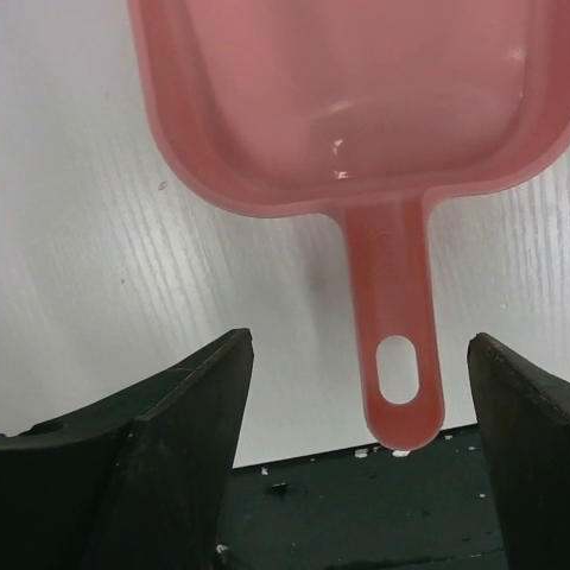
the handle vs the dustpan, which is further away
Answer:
The dustpan.
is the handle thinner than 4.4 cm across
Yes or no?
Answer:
Yes
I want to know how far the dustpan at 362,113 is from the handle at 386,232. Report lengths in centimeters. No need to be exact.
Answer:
Around 5 cm, point to point.
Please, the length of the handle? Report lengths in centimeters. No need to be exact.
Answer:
Roughly 8 cm.
